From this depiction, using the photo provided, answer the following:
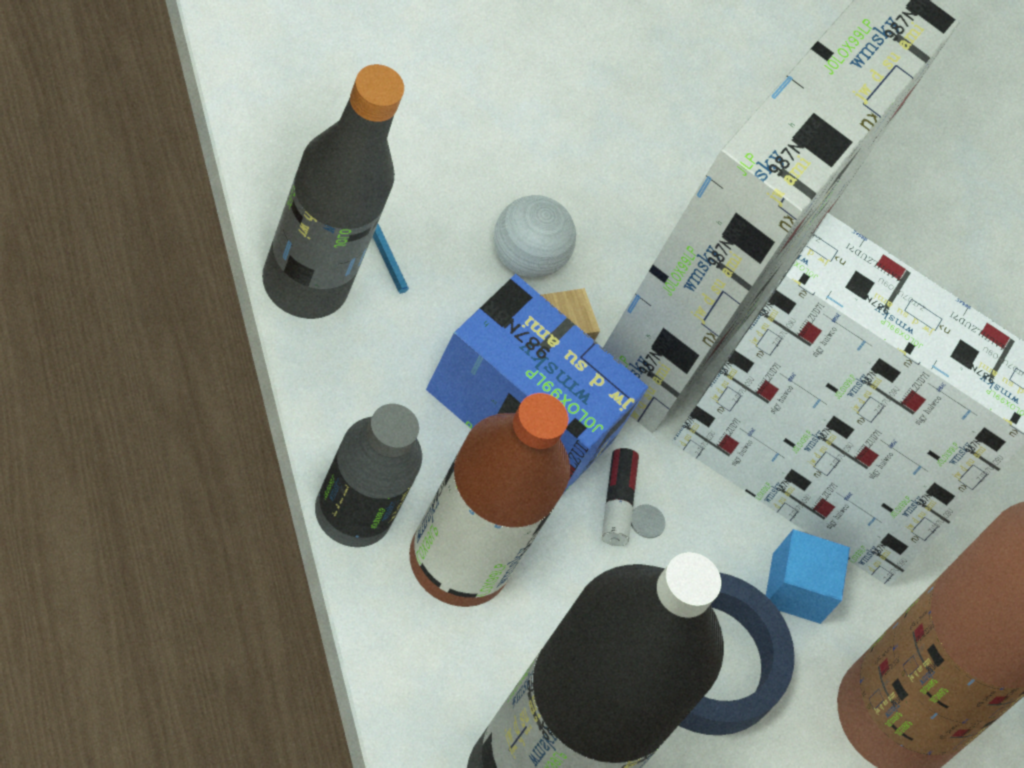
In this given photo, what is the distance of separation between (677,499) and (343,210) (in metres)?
0.311

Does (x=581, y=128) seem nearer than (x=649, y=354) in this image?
No

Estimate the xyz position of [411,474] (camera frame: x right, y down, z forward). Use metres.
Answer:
(-0.062, 0.056, 1.578)

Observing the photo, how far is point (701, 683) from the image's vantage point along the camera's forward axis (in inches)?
54.57

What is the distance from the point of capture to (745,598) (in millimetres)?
1673

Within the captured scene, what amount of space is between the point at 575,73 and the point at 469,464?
1.472 ft

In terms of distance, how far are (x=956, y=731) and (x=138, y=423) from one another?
3.749 ft

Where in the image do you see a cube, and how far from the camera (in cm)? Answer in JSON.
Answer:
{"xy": [807, 576], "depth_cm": 167.4}

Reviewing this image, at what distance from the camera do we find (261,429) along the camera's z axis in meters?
2.559

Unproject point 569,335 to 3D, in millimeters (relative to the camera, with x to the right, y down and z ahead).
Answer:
(37, -32, 1668)

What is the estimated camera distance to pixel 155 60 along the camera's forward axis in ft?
8.980

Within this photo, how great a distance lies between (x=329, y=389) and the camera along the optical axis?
1694 mm

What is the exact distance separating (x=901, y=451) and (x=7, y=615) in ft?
3.509

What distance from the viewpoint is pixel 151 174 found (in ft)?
8.752

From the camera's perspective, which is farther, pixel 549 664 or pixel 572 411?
pixel 572 411

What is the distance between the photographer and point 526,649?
1.641 meters

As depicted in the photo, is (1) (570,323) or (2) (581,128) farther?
(2) (581,128)

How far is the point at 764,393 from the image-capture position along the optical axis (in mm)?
1651

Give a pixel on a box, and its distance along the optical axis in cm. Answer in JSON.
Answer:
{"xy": [772, 193], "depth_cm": 150.7}
